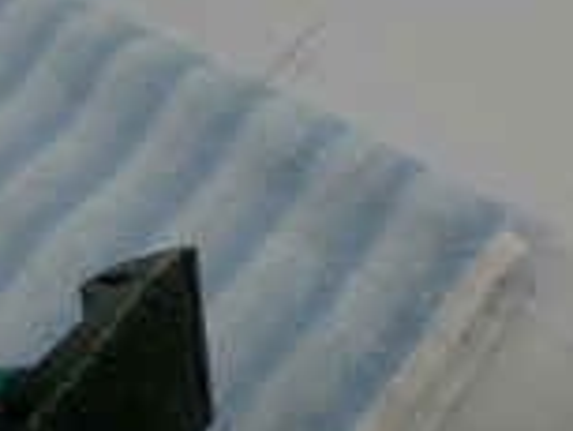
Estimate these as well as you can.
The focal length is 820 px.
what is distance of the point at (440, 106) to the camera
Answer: ~17.3 centimeters
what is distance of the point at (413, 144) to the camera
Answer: ~16.9 centimeters
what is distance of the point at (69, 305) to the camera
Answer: ~16.8 centimeters
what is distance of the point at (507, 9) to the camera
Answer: ~18.5 centimeters
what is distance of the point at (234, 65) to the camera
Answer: ~19.5 centimeters
